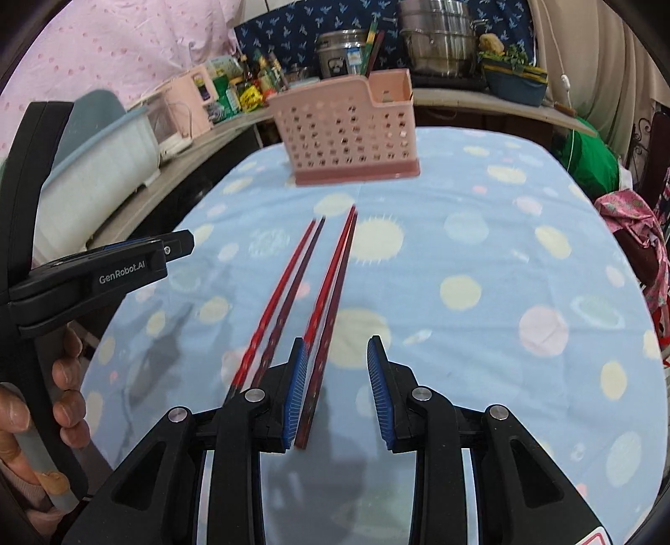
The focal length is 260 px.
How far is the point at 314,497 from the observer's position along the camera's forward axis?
0.401 ft

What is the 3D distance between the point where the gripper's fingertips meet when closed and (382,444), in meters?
0.072

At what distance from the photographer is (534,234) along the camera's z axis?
21.4 cm

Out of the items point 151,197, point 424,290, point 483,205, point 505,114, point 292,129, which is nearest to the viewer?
point 424,290

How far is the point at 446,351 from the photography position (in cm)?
16.9

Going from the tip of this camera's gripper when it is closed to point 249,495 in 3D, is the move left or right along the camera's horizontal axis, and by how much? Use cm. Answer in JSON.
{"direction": "left", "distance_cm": 2.0}

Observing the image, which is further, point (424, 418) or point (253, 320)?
point (253, 320)

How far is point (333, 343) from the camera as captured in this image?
0.195m

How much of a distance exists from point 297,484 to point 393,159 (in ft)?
1.190

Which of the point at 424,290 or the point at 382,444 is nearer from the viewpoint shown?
the point at 382,444

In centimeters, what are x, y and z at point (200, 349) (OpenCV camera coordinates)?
(-12.9, 6.5, 21.7)

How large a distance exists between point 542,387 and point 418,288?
13.1cm

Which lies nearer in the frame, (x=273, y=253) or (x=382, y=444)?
(x=382, y=444)

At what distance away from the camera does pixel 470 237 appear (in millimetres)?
231

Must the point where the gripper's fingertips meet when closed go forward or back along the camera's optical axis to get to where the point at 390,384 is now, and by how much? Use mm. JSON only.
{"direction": "back", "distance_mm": 45}

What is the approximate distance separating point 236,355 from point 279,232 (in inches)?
6.25

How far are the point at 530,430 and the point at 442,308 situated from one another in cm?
11.8

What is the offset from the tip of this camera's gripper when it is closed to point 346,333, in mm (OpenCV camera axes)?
(6, 4, 69)

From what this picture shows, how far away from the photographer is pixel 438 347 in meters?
0.173

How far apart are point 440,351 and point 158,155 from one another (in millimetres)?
657

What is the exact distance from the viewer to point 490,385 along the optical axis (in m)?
0.144

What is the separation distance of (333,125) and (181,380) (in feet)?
1.101

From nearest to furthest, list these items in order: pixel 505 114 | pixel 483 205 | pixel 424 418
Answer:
pixel 424 418
pixel 483 205
pixel 505 114

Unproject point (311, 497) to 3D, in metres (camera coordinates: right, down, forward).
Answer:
(-0.016, 0.137, 0.122)

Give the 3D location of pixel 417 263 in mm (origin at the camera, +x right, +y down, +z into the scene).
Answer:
(73, -16, 226)

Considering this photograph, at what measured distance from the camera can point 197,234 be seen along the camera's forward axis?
0.355 metres

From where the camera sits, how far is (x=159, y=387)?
0.642 feet
